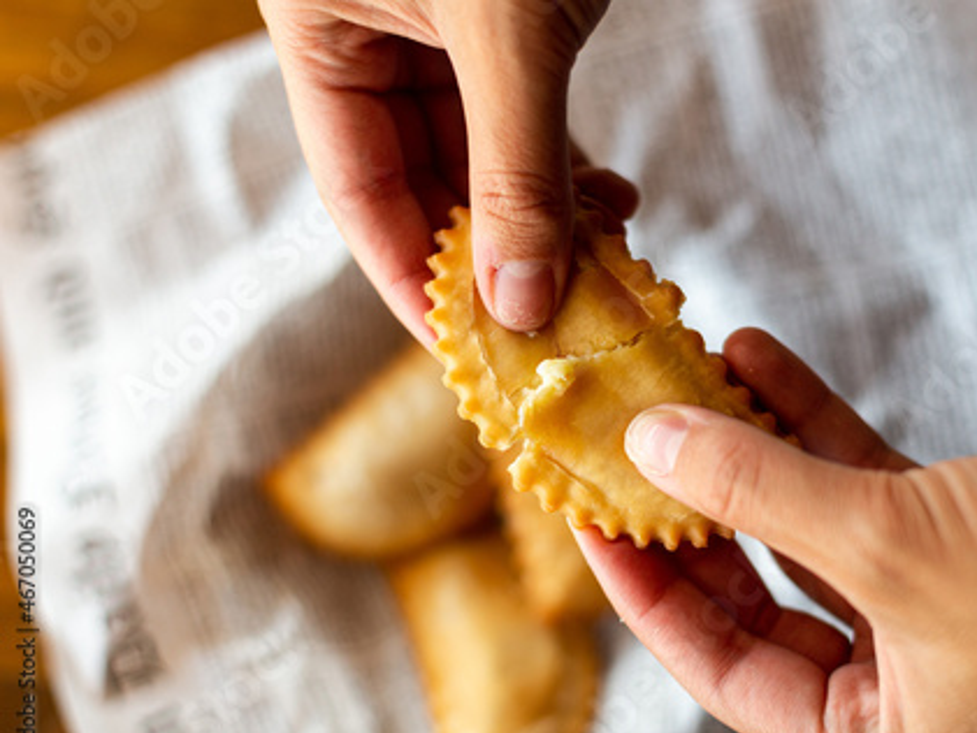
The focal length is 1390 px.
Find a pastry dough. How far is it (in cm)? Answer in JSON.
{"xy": [581, 381], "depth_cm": 29.2}
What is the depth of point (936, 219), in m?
0.420
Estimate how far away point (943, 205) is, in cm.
42.0
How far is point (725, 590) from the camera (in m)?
0.326
